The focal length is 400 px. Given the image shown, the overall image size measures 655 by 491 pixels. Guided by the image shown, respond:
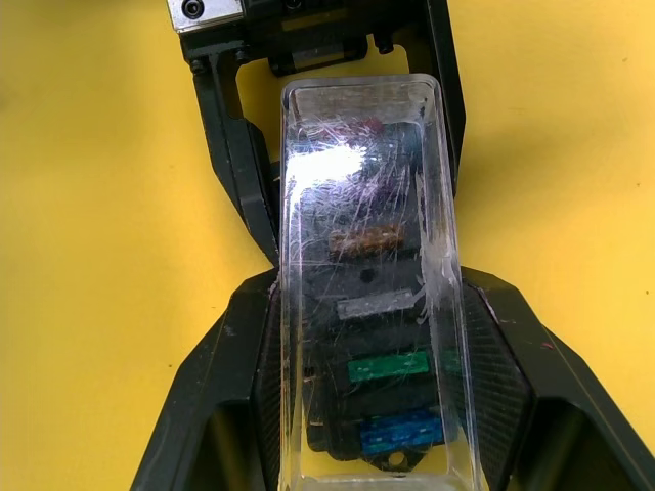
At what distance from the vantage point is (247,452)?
63 millimetres

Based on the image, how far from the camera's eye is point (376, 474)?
0.272 ft

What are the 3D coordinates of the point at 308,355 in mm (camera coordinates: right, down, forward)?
(-4, 23, 86)

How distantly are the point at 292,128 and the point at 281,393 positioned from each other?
58 millimetres

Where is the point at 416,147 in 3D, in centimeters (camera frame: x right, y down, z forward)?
(2.0, -2.3, 9.4)

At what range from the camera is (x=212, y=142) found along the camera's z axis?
11.8cm

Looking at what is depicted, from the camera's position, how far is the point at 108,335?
0.435 ft

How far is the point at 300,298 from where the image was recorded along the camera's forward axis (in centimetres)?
8.7

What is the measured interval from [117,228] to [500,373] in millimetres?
128

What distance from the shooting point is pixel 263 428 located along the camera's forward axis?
64 millimetres

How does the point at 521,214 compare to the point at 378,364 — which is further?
the point at 521,214

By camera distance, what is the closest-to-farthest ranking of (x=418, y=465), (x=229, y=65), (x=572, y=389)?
(x=572, y=389) < (x=418, y=465) < (x=229, y=65)

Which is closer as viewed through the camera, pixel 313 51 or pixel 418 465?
pixel 418 465

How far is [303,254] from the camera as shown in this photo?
0.09m

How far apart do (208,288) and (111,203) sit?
4.8cm

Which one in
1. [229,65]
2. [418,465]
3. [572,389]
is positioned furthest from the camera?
[229,65]

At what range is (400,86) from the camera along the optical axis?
9.1 cm

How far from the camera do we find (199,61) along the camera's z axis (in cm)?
11.4

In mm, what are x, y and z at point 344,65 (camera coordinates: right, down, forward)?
(6, -66, 149)

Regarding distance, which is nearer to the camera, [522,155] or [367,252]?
[367,252]

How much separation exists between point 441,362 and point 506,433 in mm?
22
